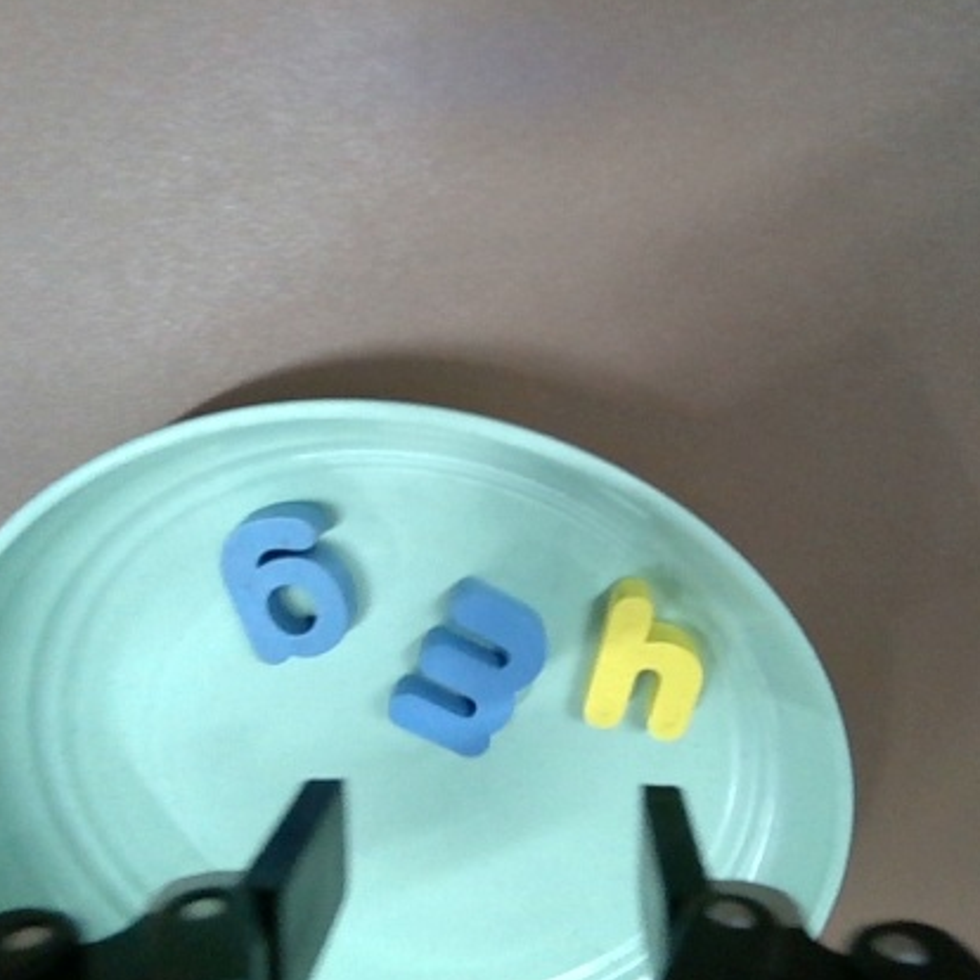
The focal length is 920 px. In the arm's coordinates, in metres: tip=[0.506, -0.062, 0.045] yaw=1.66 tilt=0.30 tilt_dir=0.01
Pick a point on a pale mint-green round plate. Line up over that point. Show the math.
Pale mint-green round plate: at (107, 749)
Going straight down, the gripper lands at: (506, 721)
Error right in the picture ≈ -0.095 m
Error up in the picture ≈ -0.012 m
Picture right, in the arm's axes = (cos(yaw), sin(yaw)) = (cos(1.66), sin(1.66)) = (-0.089, 0.996)
Picture up, in the arm's axes = (-sin(yaw), cos(yaw)) = (-0.996, -0.089)
Move = error right × picture right + error up × picture up = -0.095 × (-0.089, 0.996) + (-0.012) × (-0.996, -0.089) = (0.020, -0.094) m
New position = tip + move = (0.506, -0.062) + (0.020, -0.094) = (0.526, -0.156) m
Length of the move = √(0.020² + (-0.094)²) = 0.096 m
Already lined up (within 0.02 m)? 0.096 ≥ 0.02, so no
